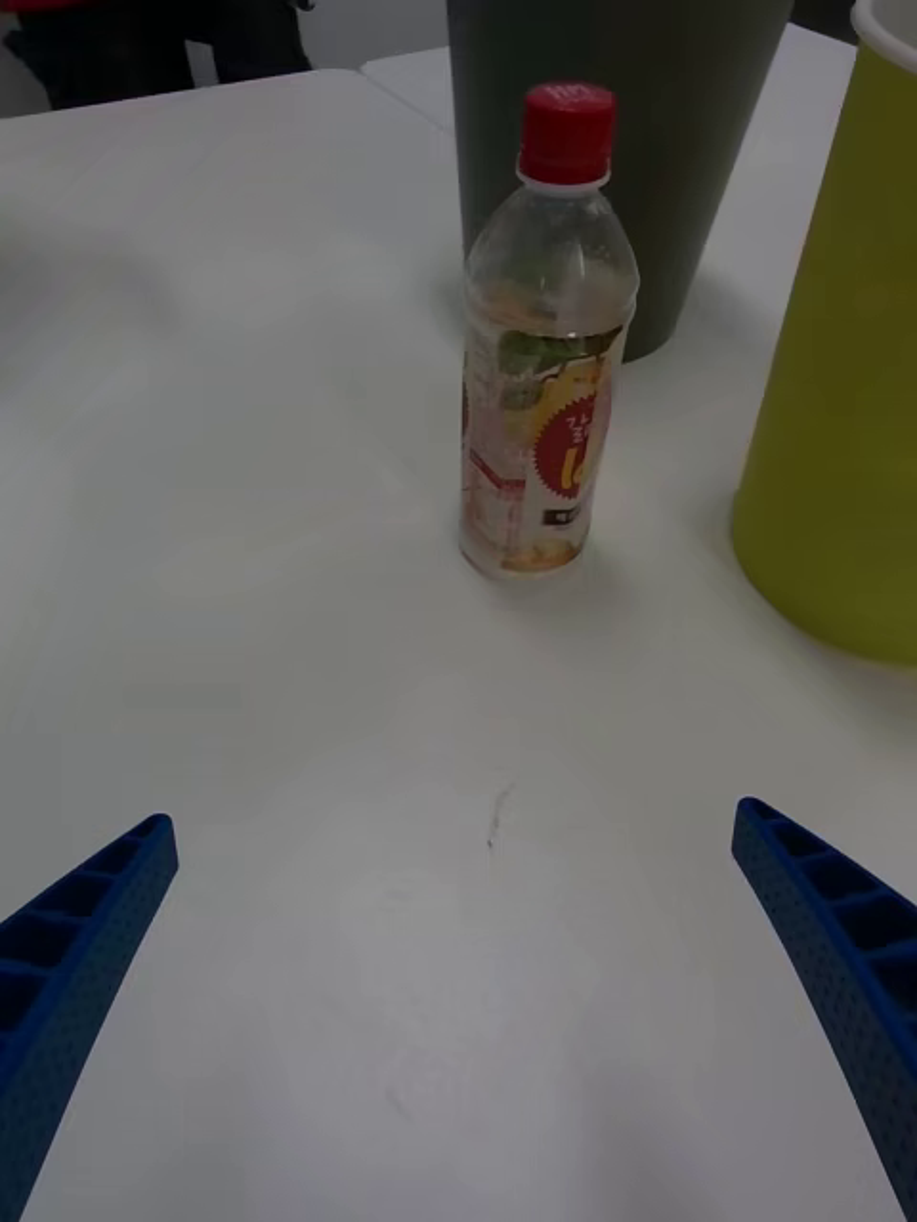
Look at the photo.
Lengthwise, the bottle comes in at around 20 centimeters.
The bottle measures 6 centimeters across.
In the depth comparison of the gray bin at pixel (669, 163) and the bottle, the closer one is the bottle.
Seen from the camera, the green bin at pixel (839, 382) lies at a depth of 29 centimeters.
